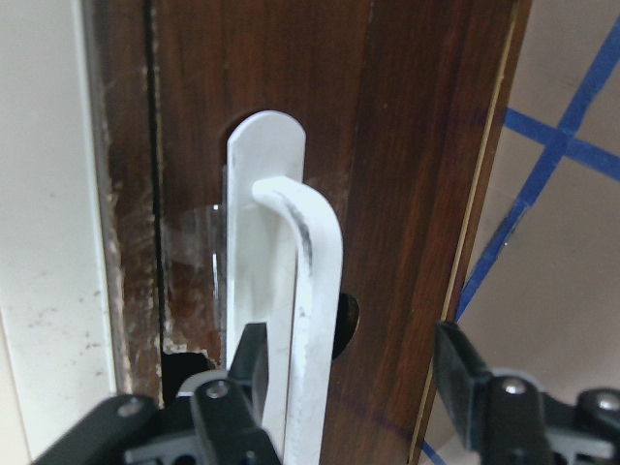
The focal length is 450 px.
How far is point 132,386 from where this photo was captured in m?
0.145

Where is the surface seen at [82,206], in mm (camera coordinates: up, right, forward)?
(7, -63, 122)

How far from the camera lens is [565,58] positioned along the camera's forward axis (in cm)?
21.5

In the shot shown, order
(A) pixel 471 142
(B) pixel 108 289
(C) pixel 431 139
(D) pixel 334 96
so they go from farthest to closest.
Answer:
(A) pixel 471 142 > (C) pixel 431 139 > (D) pixel 334 96 > (B) pixel 108 289

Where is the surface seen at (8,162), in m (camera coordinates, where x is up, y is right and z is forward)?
(0.017, -0.075, 0.109)

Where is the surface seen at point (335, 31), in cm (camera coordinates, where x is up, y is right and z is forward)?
(6.6, 0.6, 15.1)

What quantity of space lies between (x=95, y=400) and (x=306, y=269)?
8.3 cm

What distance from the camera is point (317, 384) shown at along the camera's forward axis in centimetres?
15.1

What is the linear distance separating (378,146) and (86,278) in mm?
117

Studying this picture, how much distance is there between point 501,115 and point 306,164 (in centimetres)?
13.2

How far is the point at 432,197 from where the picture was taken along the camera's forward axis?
22.5 centimetres

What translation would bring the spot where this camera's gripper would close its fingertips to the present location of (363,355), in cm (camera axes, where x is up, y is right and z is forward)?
(-2.6, 1.2, 7.6)

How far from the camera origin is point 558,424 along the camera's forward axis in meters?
0.100

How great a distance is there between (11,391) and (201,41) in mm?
113

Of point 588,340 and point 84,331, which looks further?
point 588,340

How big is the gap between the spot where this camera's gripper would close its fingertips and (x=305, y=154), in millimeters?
68

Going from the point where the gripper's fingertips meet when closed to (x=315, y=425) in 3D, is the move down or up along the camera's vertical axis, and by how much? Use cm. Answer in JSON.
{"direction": "down", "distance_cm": 3.0}

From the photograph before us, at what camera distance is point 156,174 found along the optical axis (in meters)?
0.127

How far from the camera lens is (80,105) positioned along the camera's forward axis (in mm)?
113

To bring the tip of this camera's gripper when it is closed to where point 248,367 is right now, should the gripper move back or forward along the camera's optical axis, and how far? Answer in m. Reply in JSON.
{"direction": "back", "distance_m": 0.040}

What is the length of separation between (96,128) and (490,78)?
18.4 cm

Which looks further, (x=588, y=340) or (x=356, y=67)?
(x=588, y=340)

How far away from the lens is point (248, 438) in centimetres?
8.2

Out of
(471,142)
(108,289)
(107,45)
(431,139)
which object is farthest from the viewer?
(471,142)

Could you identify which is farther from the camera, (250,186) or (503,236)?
(503,236)

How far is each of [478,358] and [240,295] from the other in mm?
78

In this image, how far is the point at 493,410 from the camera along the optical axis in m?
0.096
